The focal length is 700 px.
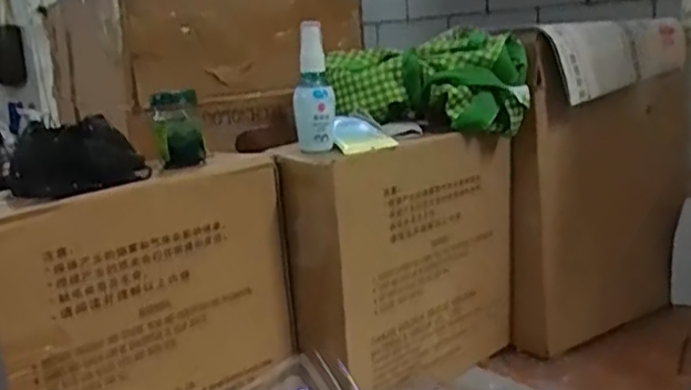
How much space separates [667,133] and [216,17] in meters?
0.61

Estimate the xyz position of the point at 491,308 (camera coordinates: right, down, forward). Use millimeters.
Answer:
(171, 133, 824)

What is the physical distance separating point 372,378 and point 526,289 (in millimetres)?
253

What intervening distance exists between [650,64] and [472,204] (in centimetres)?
31.5

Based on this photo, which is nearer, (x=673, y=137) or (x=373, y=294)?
(x=373, y=294)

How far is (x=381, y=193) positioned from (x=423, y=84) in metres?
0.15

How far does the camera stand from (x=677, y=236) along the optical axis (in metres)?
0.95

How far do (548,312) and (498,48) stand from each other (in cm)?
32.2

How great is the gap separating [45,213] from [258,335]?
0.24m

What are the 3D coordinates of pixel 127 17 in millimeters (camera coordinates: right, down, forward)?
(-230, -188, 741)

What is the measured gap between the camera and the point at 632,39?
0.86 meters

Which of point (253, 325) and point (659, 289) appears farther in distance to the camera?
point (659, 289)

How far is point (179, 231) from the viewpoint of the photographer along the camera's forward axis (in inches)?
23.33

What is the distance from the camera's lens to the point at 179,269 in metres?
0.60

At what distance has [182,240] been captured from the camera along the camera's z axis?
0.60 m

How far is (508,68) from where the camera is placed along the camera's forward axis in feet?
2.44

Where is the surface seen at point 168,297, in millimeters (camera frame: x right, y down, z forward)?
(-151, 87, 598)

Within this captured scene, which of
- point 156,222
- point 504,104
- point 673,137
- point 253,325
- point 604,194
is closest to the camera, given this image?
point 156,222

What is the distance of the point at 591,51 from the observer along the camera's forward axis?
81.1cm

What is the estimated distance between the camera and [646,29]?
872 millimetres

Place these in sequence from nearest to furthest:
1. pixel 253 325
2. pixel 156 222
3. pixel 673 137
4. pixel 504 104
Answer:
1. pixel 156 222
2. pixel 253 325
3. pixel 504 104
4. pixel 673 137

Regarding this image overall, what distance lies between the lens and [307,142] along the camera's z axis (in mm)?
676

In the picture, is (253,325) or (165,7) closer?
(253,325)
